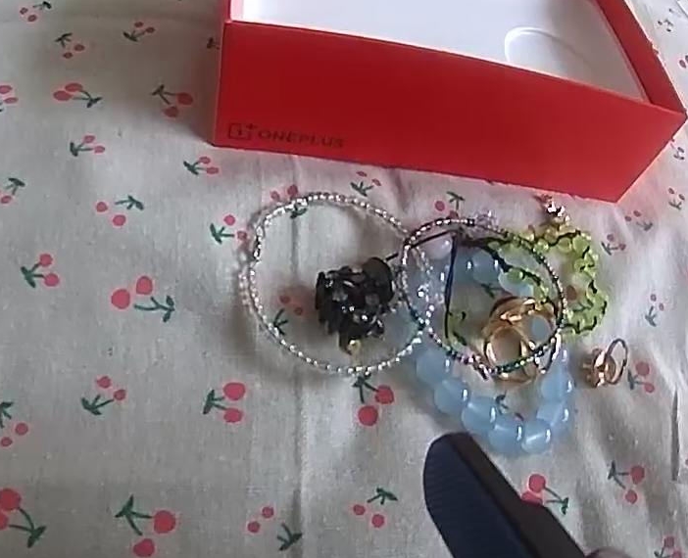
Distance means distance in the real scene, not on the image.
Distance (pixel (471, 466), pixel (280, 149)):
14 cm
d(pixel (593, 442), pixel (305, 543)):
10 cm
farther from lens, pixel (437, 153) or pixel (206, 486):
Pixel (437, 153)
